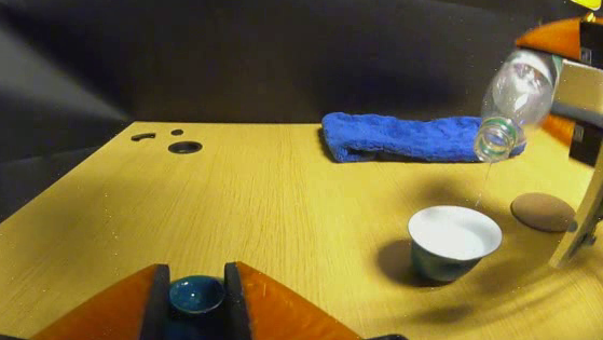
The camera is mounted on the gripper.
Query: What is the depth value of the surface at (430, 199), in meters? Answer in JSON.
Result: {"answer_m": 0.412}
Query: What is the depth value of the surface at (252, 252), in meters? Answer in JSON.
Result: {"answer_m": 0.310}
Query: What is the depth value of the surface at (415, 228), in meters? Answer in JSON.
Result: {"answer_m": 0.275}
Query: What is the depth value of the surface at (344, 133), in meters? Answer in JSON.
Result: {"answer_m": 0.550}
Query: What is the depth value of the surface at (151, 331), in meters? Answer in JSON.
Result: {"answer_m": 0.091}
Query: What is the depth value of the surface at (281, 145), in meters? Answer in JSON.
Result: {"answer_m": 0.572}
